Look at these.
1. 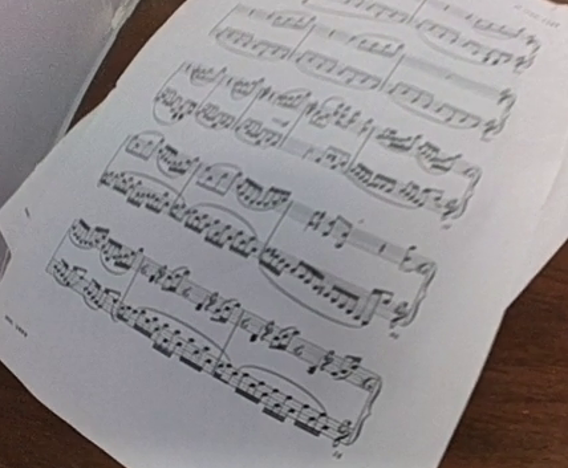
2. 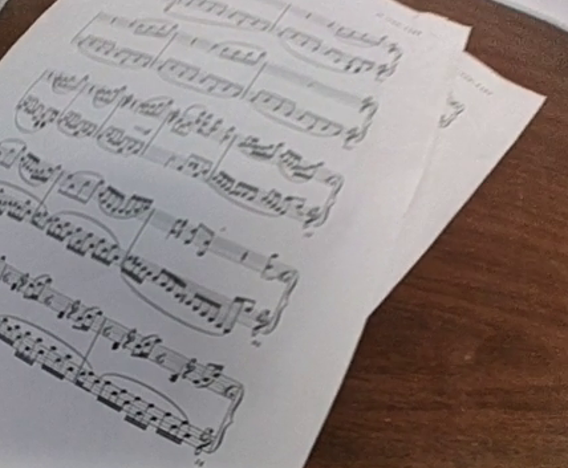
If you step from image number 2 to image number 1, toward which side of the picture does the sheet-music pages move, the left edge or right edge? right edge
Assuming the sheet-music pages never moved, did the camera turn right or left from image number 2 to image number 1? left
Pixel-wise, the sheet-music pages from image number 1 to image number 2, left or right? left
